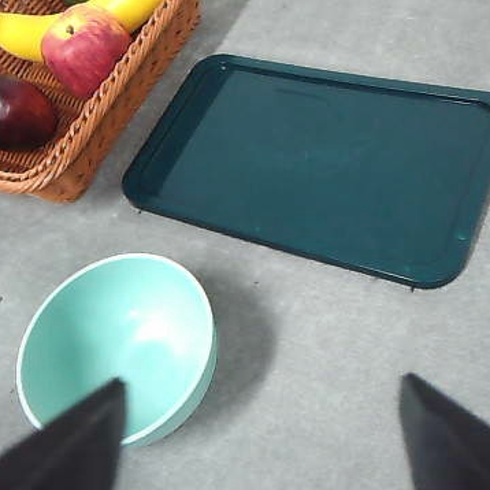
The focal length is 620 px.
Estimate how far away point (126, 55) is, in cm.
47.9
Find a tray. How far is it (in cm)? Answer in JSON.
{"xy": [355, 173], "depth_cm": 44.3}
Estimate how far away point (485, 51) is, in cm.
47.7
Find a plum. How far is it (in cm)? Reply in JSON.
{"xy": [8, 111], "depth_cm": 48.6}
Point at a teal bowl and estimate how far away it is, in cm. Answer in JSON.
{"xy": [130, 318], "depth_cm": 41.3}
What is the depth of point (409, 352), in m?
0.37
